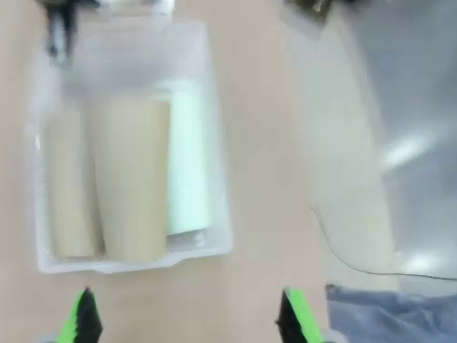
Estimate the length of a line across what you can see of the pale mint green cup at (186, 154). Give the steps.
Actual size ≈ 15.8 cm
Opposite edges: (185, 92), (189, 230)
Apparent size = √((189 - 185)² + (230 - 92)²) = 138 px
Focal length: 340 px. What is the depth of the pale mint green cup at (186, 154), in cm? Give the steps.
Distance = focal length · actual size / apparent size = 340 · 15.8 / 138 = 38.9 cm
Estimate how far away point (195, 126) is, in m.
0.38
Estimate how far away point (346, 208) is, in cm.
142.3
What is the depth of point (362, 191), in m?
1.46
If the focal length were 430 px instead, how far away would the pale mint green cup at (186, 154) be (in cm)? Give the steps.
Distance = focal length · actual size / apparent size = 430 · 15.8 / 138 = 49.2 cm
